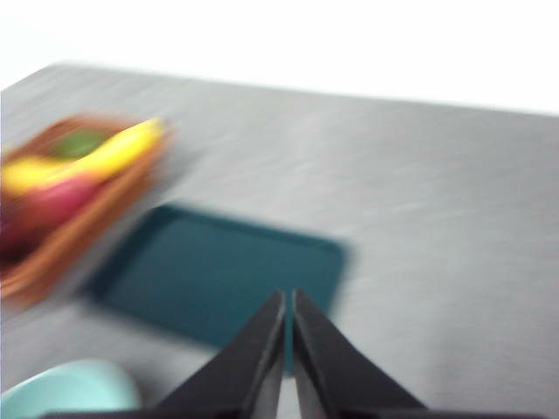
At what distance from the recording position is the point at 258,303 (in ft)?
1.340

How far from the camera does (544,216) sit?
475 mm

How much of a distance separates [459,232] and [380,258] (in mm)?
104

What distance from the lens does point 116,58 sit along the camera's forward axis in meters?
0.861

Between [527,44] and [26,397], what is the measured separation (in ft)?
2.374

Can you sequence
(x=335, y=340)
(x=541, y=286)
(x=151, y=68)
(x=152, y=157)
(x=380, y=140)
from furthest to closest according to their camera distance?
(x=151, y=68) > (x=380, y=140) > (x=152, y=157) > (x=541, y=286) > (x=335, y=340)

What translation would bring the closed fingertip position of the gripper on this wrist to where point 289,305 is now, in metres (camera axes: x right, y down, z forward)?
(0.002, 0.071, 0.280)

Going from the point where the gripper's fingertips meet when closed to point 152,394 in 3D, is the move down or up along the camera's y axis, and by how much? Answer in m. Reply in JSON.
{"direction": "down", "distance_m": 0.136}

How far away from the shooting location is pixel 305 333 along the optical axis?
9.2cm

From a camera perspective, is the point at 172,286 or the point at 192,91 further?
the point at 192,91

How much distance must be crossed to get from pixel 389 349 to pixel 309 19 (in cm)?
53.6

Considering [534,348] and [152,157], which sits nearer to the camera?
[534,348]

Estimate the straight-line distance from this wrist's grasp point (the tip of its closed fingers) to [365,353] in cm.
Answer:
27.4

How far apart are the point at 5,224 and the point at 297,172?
14.14 inches

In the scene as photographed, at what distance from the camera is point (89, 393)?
1.087 ft

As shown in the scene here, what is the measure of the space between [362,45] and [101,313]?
0.552 meters

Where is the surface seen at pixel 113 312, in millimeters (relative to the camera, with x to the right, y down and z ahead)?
(-180, 109, 412)

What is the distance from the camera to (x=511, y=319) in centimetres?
38.0

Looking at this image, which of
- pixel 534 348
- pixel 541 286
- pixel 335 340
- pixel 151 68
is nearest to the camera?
pixel 335 340

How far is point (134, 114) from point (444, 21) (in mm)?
538

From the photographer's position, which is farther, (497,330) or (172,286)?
(172,286)

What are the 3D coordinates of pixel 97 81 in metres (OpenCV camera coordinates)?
(-0.393, -0.264, 0.824)

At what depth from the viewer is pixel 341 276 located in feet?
1.395

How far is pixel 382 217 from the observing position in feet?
1.611

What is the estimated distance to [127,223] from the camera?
1.684 ft

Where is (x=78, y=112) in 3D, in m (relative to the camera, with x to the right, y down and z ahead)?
(-0.389, -0.180, 0.740)

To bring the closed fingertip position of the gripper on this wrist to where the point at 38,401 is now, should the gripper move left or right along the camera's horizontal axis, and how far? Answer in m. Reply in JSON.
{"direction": "left", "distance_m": 0.199}
